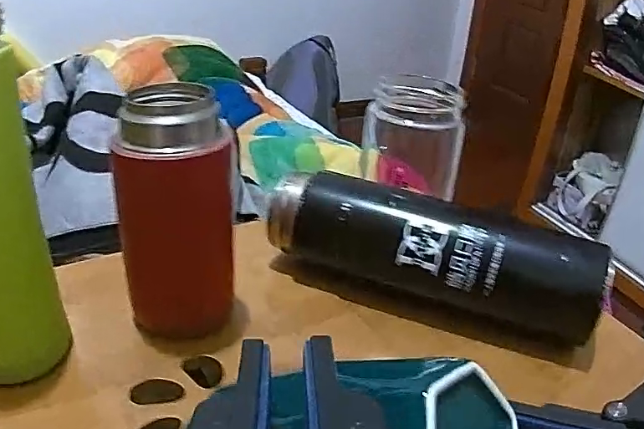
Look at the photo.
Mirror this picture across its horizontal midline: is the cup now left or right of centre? Right
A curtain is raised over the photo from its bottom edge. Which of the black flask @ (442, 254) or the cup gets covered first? The cup
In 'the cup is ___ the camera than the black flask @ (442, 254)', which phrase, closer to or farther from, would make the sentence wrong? Farther from
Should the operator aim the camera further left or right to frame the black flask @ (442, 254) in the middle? Right
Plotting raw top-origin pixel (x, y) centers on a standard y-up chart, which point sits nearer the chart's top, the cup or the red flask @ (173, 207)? The cup
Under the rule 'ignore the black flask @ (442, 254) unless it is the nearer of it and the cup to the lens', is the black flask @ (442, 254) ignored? Yes
